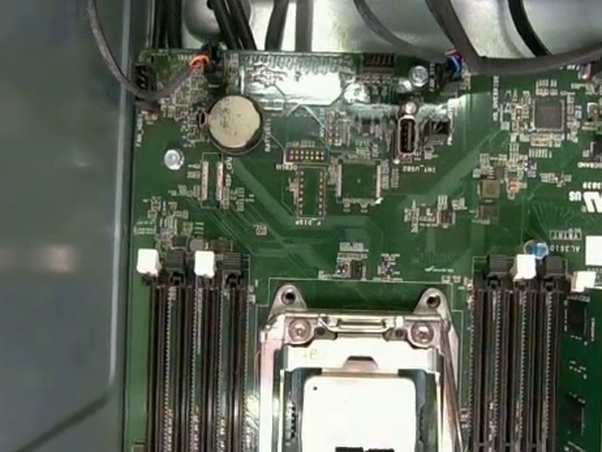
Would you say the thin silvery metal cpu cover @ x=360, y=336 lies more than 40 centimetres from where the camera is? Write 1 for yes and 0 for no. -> 0
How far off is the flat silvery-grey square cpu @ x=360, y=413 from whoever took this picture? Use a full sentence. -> From the lens, the flat silvery-grey square cpu @ x=360, y=413 is about 18.7 centimetres away.
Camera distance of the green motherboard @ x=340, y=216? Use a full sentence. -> From the viewpoint of this photo, the green motherboard @ x=340, y=216 is 20.1 centimetres away.
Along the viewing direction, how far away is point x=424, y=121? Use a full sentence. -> The scene depth at point x=424, y=121 is 20.1 centimetres.
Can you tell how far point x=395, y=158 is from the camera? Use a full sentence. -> Looking through the camera, point x=395, y=158 is about 20.1 centimetres away.
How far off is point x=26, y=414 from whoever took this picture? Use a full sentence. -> The distance between the lens and point x=26, y=414 is 14.0 centimetres.
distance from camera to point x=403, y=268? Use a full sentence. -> The camera sees point x=403, y=268 at a depth of 19.8 centimetres.
